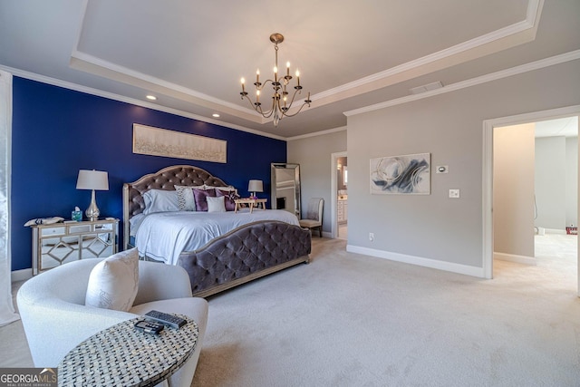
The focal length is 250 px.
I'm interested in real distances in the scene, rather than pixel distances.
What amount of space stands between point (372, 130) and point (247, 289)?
3344mm

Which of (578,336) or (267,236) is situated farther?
(267,236)

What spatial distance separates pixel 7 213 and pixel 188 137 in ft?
9.60

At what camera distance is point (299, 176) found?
22.1 feet

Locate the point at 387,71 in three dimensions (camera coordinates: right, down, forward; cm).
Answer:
(135, -170, 341)

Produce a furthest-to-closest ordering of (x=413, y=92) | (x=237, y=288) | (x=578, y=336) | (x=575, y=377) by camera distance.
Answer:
(x=413, y=92), (x=237, y=288), (x=578, y=336), (x=575, y=377)

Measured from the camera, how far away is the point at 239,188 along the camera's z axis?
19.0ft

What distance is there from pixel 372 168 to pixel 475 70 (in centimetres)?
191

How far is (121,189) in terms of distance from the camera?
4008mm

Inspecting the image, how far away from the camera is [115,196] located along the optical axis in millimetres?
3945

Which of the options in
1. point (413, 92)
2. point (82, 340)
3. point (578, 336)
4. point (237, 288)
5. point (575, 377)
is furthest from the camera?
point (413, 92)

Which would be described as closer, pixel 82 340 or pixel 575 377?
pixel 82 340

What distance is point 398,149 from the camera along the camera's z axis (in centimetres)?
407

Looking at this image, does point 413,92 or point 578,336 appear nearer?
point 578,336

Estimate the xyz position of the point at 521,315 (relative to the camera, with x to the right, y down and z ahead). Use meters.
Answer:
(2.17, 1.15, 2.30)

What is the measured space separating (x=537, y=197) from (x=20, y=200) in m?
10.5

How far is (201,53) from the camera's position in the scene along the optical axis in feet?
9.73

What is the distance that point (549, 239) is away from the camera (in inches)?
218

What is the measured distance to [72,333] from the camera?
102 centimetres

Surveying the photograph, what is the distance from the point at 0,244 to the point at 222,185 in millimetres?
3343

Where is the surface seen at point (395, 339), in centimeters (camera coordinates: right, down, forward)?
(85, 117, 197)

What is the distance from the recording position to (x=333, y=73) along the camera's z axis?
11.4 ft

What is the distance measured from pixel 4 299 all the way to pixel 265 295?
238cm
